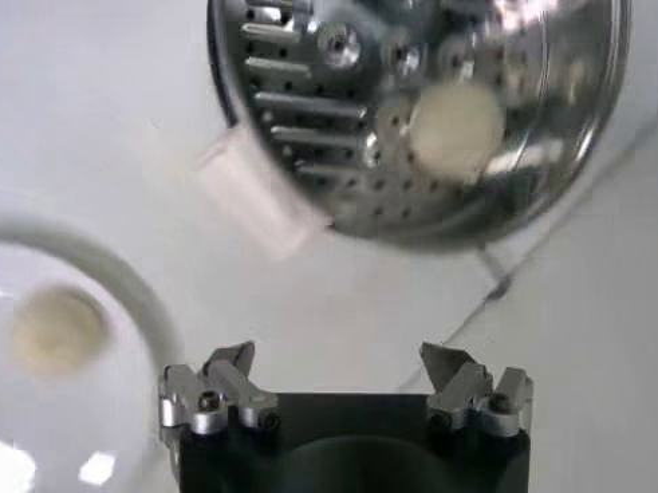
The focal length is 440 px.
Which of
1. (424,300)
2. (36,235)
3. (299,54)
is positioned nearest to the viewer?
(299,54)

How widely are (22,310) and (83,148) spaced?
0.164 m

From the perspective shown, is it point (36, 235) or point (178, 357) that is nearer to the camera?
point (36, 235)

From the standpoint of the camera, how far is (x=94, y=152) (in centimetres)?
41.9

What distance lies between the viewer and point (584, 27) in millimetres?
341

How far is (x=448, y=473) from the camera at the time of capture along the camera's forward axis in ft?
0.416

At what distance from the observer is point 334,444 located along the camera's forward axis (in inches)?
5.33

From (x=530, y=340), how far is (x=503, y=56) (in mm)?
323

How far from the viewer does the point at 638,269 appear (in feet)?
1.681

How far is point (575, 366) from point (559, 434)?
80mm

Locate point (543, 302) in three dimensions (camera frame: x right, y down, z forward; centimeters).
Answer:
(25.4, 6.6, 52.5)

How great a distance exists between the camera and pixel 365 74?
0.343m

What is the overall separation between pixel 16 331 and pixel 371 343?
0.369 metres

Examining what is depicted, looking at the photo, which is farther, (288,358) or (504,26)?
(288,358)

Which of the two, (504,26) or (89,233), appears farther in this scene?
(89,233)

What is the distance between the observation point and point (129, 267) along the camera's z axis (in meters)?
0.438

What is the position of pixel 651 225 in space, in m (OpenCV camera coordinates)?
(0.373, -0.024, 0.512)

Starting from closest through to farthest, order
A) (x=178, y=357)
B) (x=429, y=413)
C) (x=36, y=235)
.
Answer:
(x=429, y=413), (x=36, y=235), (x=178, y=357)

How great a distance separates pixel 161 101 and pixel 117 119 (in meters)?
0.046

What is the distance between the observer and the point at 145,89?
42.8 centimetres

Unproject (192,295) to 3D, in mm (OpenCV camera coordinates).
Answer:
(-144, 52, 459)

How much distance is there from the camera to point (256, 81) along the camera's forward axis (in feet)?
1.051

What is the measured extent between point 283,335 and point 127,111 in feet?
0.927
